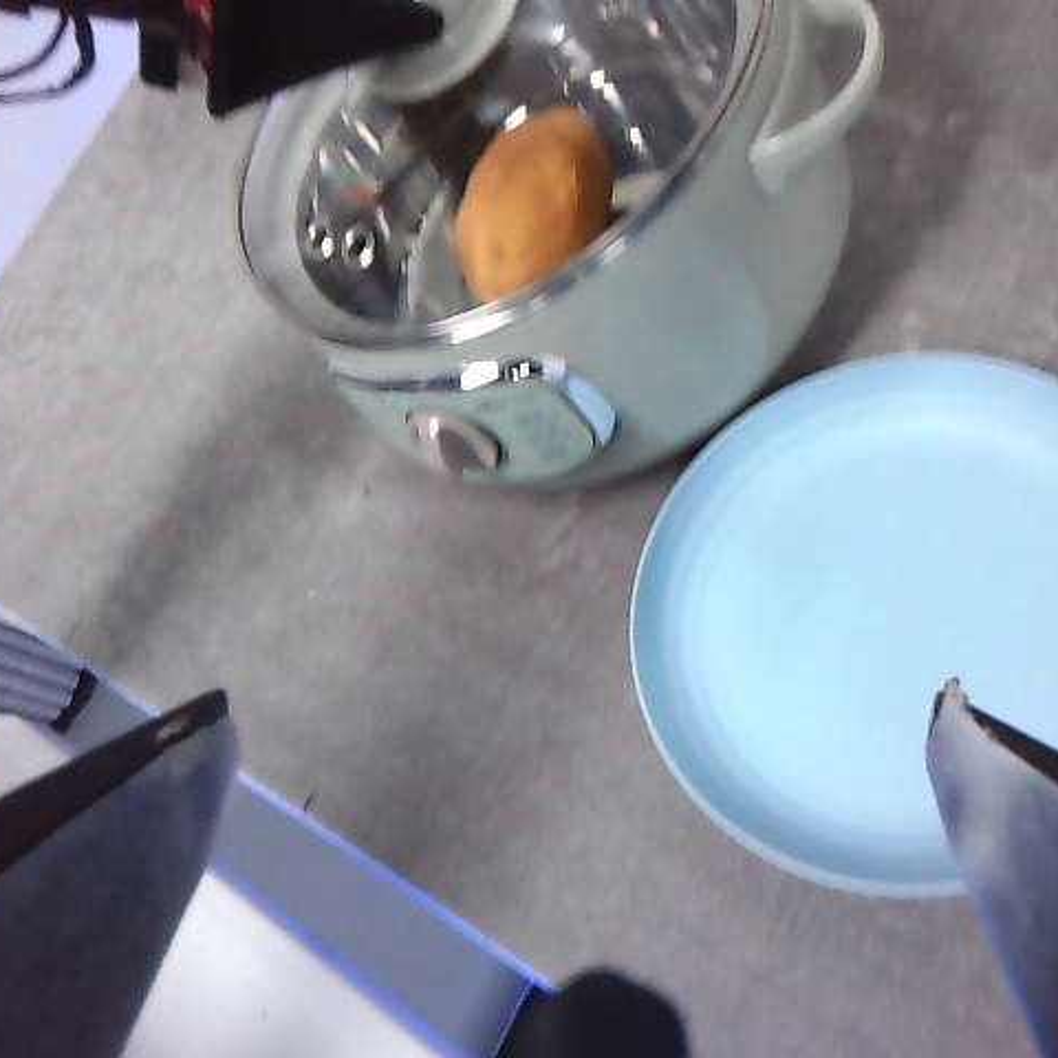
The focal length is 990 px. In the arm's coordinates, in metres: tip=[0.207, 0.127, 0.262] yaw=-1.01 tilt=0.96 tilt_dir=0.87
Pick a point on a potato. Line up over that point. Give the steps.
Potato: pixel (536, 206)
Where the gripper would land: (878, 954)
Gap right in the image ≈ -0.083 m
Gap up in the image ≈ 0.276 m
Image right, in the arm's axes = (cos(yaw), sin(yaw)) = (cos(-1.01), sin(-1.01)) = (0.532, -0.847)
Image up, in the arm's axes = (-sin(yaw), cos(yaw)) = (0.847, 0.532)
Move = gap right * image right + gap up * image up = -0.083 * (0.532, -0.847) + 0.276 * (0.847, 0.532) = (0.190, 0.217) m
New position = tip + move = (0.207, 0.127) + (0.190, 0.217) = (0.397, 0.344) m
Distance to move = sqrt(0.190^2 + 0.217^2) = 0.288 m
Lined up already (within 0.02 m)? 0.288 >= 0.02, so no
